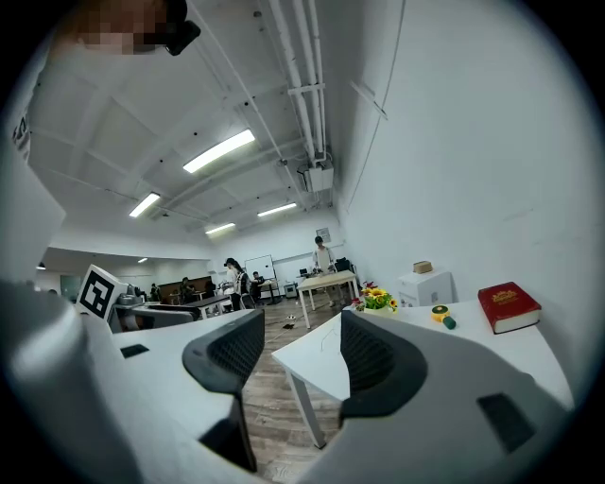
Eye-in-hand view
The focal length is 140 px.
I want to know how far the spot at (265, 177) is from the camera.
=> 3.64m
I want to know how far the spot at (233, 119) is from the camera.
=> 1.96m
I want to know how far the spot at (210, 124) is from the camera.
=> 1.88m
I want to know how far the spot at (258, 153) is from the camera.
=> 2.83m
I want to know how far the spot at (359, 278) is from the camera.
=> 4.15m
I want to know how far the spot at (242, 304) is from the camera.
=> 2.94m
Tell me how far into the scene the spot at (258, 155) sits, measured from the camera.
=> 2.82m
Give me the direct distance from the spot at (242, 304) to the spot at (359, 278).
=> 3.36m
